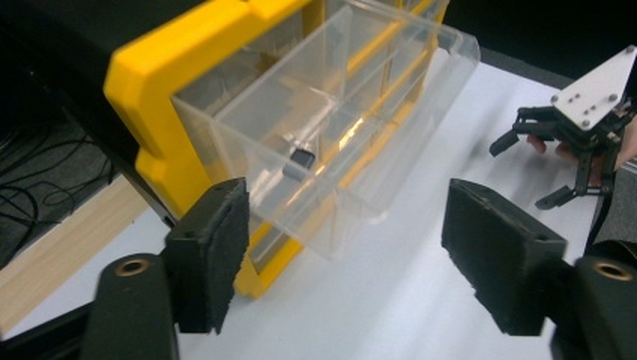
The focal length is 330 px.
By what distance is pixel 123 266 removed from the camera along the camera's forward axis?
6.3 cm

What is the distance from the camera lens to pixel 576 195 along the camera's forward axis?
1.221ft

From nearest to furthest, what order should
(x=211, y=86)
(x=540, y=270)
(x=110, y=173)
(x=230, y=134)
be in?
1. (x=540, y=270)
2. (x=230, y=134)
3. (x=211, y=86)
4. (x=110, y=173)

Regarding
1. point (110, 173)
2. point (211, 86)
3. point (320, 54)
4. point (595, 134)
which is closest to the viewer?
point (211, 86)

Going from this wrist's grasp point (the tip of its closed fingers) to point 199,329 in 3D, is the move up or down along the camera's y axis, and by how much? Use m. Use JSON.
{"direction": "down", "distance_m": 0.027}

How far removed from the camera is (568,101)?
1.162 ft

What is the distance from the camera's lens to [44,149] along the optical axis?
1.402 m

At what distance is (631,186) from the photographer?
125.7 centimetres

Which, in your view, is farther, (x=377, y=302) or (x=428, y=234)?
(x=428, y=234)

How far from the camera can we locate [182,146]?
15.5cm

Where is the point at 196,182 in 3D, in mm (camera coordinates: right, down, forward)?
(-65, 2, 175)

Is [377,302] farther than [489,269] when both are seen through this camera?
Yes

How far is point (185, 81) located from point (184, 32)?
0.067 feet

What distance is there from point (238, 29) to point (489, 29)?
1622mm

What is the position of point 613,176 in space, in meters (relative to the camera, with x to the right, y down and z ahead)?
(0.364, -0.004, 0.395)

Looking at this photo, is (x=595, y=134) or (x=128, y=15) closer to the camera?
(x=128, y=15)

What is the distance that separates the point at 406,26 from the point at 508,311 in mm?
162

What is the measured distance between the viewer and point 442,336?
13.95 inches

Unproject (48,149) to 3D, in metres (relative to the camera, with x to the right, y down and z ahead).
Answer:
(-1.166, -0.131, 1.402)

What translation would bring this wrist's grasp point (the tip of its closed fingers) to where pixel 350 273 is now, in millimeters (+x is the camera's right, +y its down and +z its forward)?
(30, 108, 281)

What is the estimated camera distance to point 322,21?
8.00 inches

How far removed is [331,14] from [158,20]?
0.106m

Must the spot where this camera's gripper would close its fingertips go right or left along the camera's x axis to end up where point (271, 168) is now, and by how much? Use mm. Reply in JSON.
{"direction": "left", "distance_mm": 30}

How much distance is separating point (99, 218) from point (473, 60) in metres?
0.503

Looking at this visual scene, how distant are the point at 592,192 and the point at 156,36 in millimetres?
457

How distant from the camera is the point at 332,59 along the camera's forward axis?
7.93 inches

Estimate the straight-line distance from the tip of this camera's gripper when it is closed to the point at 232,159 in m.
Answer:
0.065
